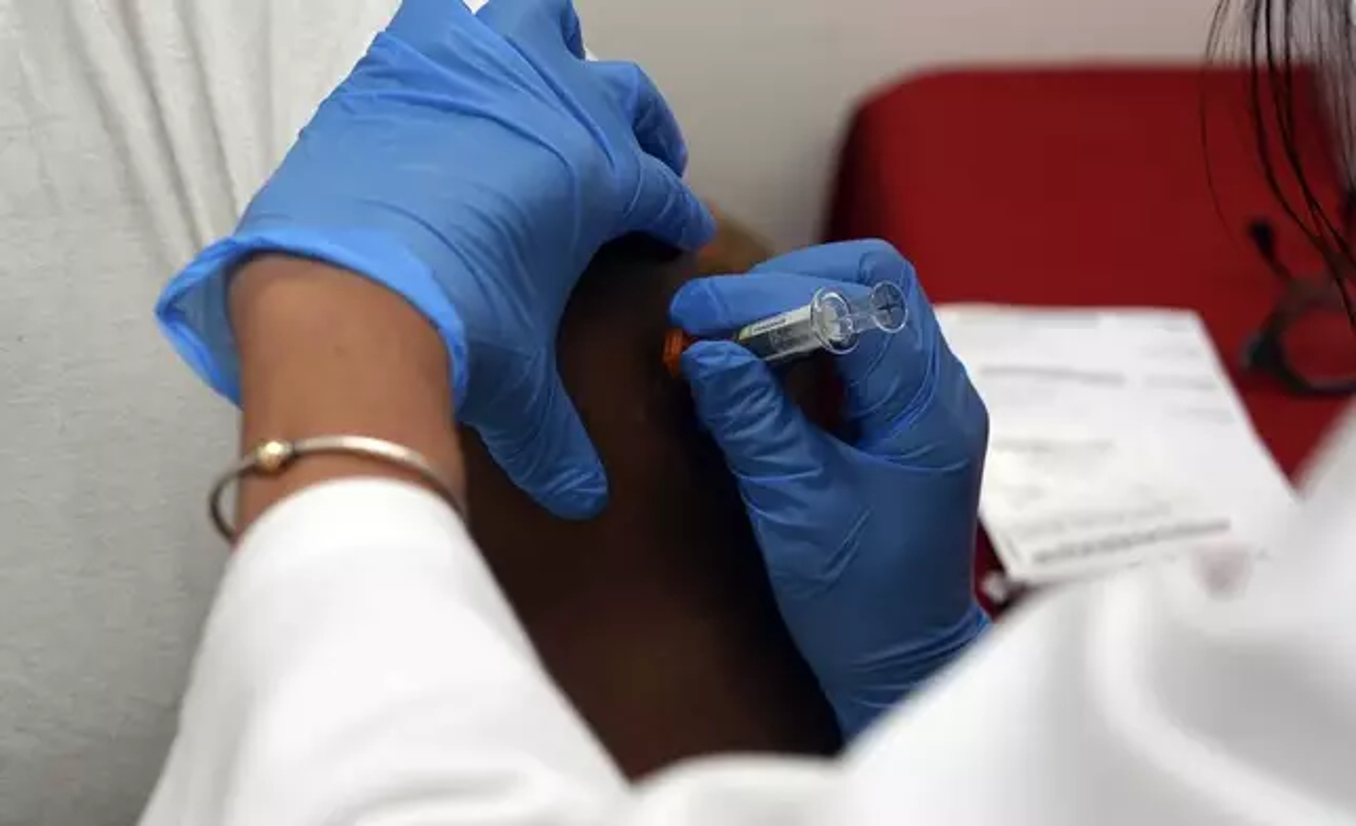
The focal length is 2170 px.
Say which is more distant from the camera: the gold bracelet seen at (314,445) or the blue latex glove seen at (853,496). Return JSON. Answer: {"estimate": "blue latex glove"}
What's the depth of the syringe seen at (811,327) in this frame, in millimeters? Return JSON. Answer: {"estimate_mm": 720}
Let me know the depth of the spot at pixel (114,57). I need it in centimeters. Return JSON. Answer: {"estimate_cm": 79.8}
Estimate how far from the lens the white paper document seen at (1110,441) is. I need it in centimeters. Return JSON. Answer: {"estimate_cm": 100.3}
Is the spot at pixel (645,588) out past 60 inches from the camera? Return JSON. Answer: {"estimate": false}
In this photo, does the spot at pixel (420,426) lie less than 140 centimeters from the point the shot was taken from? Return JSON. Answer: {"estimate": true}
